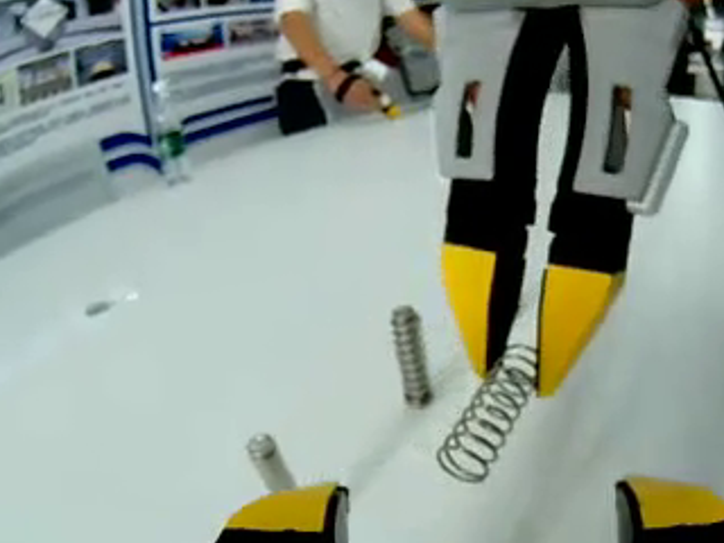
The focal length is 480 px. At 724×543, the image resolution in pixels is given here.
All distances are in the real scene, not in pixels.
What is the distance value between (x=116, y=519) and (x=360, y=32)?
58.97 inches

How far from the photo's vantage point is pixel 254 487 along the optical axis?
22.2 centimetres

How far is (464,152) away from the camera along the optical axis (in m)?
0.15

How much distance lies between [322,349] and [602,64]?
255mm

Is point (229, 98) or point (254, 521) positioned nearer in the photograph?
point (254, 521)

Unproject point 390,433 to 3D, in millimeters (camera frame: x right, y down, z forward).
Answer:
(12, 84, 242)

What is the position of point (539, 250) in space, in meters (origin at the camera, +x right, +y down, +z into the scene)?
(0.156, -0.019, 0.402)

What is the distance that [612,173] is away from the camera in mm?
120

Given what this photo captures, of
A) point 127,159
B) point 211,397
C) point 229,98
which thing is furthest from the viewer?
point 229,98

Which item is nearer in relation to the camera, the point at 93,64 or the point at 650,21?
the point at 650,21

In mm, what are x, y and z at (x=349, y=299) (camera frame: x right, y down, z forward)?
(-10, 22, 382)

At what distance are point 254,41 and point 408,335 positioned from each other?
2533 millimetres

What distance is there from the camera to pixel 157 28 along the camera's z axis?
1925 mm

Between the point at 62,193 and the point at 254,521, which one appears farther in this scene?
the point at 62,193

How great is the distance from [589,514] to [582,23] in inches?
7.41

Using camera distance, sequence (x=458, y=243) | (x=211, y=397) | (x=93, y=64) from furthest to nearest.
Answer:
1. (x=93, y=64)
2. (x=211, y=397)
3. (x=458, y=243)

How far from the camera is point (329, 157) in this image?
0.93 m

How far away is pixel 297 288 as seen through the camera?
416 millimetres

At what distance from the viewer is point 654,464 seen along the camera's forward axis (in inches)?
6.99

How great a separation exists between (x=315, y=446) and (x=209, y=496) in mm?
64

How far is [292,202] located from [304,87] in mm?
982

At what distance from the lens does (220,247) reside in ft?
1.81

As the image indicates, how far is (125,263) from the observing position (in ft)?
1.87
